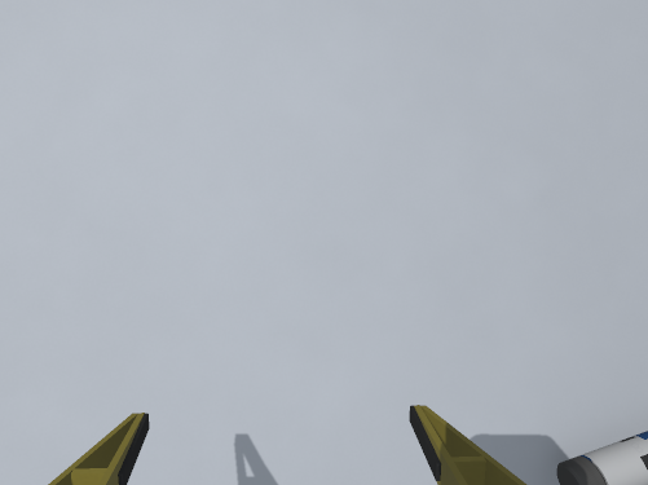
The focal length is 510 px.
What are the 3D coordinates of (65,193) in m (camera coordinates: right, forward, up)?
(-0.090, 0.173, 0.017)

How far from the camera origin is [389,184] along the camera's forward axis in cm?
19.5

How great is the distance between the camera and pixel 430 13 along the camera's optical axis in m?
0.201

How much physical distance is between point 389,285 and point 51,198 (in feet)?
0.411

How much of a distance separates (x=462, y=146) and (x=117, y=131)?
0.130 meters

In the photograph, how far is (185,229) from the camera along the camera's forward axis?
0.180 m

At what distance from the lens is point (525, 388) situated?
0.664 feet

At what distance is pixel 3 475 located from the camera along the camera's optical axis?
16.6cm

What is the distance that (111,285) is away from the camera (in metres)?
0.175

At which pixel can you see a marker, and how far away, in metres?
[635, 462], 0.193 metres

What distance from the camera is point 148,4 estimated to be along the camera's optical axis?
181mm

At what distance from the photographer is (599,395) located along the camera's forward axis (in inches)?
8.19

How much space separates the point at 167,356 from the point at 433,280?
0.334ft

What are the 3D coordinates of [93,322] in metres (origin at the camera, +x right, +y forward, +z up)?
(-0.080, 0.173, -0.028)
